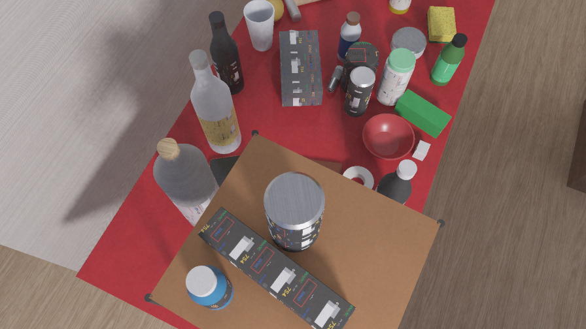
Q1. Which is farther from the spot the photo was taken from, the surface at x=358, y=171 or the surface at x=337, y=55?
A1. The surface at x=337, y=55

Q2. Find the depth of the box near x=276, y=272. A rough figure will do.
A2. 502mm

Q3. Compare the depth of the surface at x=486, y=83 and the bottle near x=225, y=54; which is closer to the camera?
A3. The bottle near x=225, y=54

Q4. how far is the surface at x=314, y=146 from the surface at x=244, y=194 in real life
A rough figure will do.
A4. 412mm

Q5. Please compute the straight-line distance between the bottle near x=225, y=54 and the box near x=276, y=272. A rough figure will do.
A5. 543mm

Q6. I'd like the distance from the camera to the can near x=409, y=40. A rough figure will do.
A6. 1044mm

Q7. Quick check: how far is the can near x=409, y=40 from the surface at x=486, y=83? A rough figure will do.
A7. 1189mm

